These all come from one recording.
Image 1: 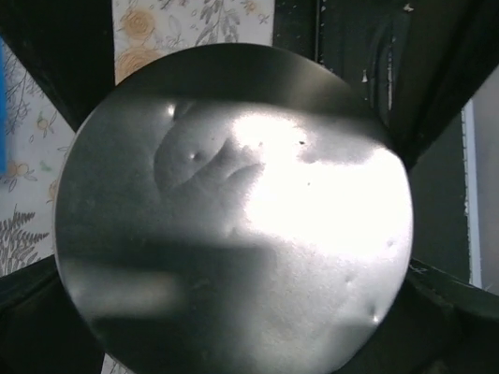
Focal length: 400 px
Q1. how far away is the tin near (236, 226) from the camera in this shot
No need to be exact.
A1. 9 cm

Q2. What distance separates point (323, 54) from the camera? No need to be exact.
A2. 34 cm

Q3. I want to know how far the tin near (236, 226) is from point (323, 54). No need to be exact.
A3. 29 cm

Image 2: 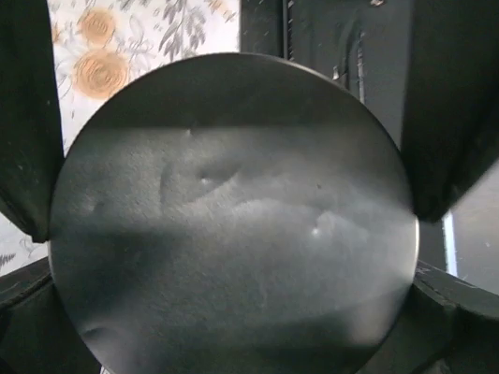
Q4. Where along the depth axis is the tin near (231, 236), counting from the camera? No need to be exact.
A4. 9 cm

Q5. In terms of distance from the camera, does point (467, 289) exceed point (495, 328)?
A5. yes

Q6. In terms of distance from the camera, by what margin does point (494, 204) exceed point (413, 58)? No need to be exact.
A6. 24 cm

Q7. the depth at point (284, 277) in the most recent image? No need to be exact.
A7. 9 cm

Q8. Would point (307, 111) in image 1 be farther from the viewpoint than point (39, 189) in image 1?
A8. no

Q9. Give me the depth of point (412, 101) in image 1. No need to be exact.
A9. 9 cm

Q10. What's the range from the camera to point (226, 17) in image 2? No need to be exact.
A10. 33 cm

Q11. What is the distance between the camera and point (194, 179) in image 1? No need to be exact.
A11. 9 cm

